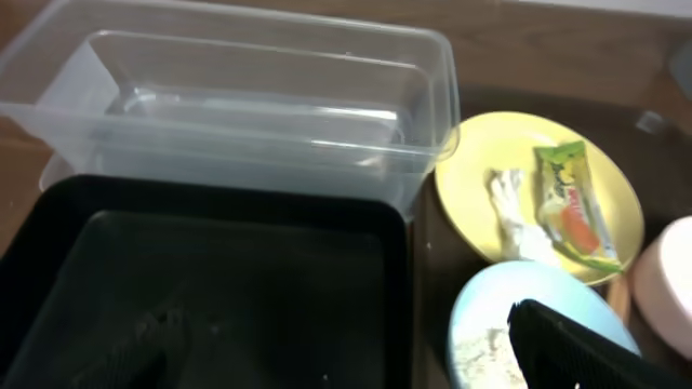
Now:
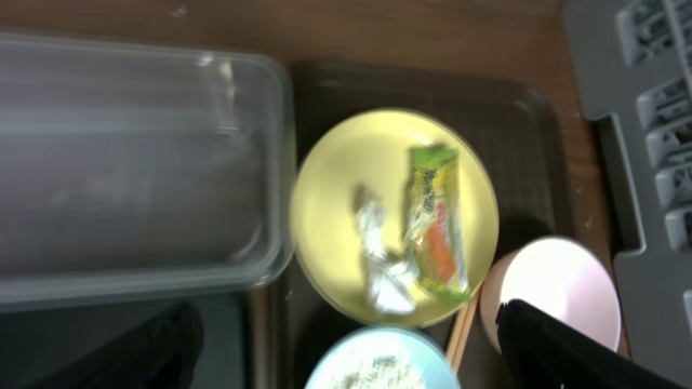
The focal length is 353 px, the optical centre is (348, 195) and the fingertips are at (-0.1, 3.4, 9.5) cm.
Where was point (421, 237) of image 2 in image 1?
[556, 214]
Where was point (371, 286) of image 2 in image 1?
[511, 242]
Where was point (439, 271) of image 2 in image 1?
[581, 244]
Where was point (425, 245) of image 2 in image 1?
[562, 222]
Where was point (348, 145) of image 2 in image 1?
[475, 139]
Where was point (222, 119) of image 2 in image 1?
[377, 109]
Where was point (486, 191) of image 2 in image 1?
[619, 183]
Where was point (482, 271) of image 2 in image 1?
[630, 251]
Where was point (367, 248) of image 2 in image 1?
[503, 215]
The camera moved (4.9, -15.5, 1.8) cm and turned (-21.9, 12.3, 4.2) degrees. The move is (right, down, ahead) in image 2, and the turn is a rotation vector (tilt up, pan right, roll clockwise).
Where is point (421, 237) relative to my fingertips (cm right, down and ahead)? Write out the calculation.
Same point in image 1: (556, 214)
Lens distortion: small
Corrected for the turn = (556, 214) rotated by (21.9, -12.3, -4.2) degrees = (468, 67)
Shift in y = 67 - 237 = -170 px
Pixels from centre = 67 - 195 = -128 px
Depth = (focal length * move down - pixels from centre * move ahead) / shift = (353 * (-15.5) - (-128) * 1.8) / (-170) = (-5471.5 - (-230.4)) / (-170) = -5241.1 / (-170) = 30.8 cm
Right of the camera = (x - centre x) * depth / focal length = (421 - 348) * 30.8 / 353 = 6.4 cm
Down from the camera = (y - centre y) * depth / focal length = (237 - 195) * 30.8 / 353 = 3.7 cm
From the fingertips = (right, down, depth) - fingertips = (6.4, 3.7, 30.8) - (-0.1, 3.4, 9.5) = (6.5, 0.3, 21.3) cm
Between the fingers? no
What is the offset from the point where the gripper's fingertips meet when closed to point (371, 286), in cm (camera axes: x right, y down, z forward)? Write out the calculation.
Same point in image 1: (511, 242)
Lens distortion: small
Corrected for the turn = (511, 242) rotated by (21.9, -12.3, -4.2) degrees = (427, 97)
Shift in y = 97 - 286 = -189 px
Pixels from centre = 97 - 195 = -98 px
Depth = (focal length * move down - pixels from centre * move ahead) / shift = (353 * (-15.5) - (-98) * 1.8) / (-189) = (-5471.5 - (-176.4)) / (-189) = -5295.1 / (-189) = 28.0 cm
Right of the camera = (x - centre x) * depth / focal length = (371 - 348) * 28.0 / 353 = 1.8 cm
Down from the camera = (y - centre y) * depth / focal length = (286 - 195) * 28.0 / 353 = 7.2 cm
From the fingertips = (right, down, depth) - fingertips = (1.8, 7.2, 28.0) - (-0.1, 3.4, 9.5) = (1.9, 3.8, 18.5) cm
Between the fingers? no
